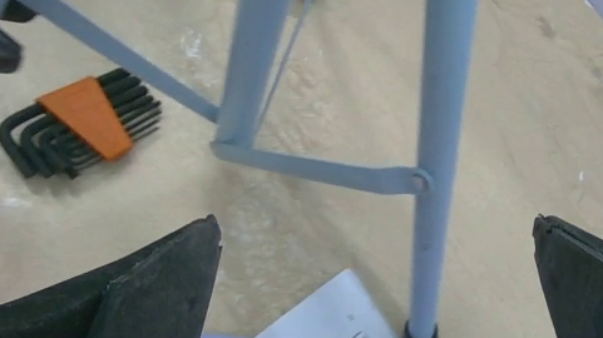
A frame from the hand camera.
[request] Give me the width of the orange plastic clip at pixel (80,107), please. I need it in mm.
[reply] 24 mm, roughly.
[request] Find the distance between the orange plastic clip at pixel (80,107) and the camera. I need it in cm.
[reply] It's roughly 28.9 cm from the lens.
